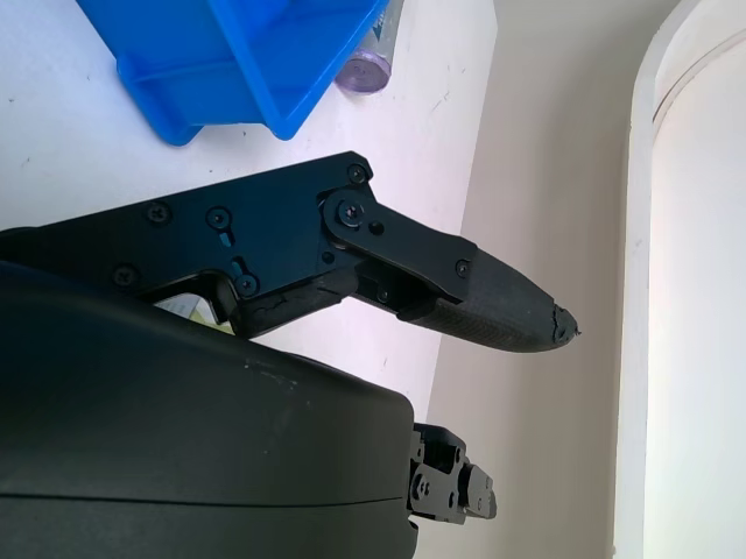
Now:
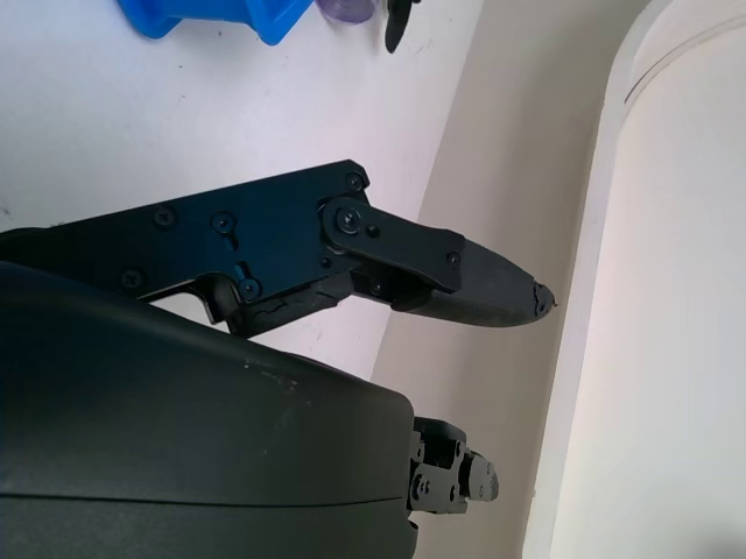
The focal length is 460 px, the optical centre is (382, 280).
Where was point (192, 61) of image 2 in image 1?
[224, 159]
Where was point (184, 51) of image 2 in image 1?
[216, 153]
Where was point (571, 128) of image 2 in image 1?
[601, 154]
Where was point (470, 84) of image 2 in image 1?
[492, 125]
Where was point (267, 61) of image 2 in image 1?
[292, 145]
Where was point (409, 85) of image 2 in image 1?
[431, 138]
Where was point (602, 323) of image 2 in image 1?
[664, 350]
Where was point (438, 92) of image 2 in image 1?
[461, 139]
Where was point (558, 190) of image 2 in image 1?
[597, 218]
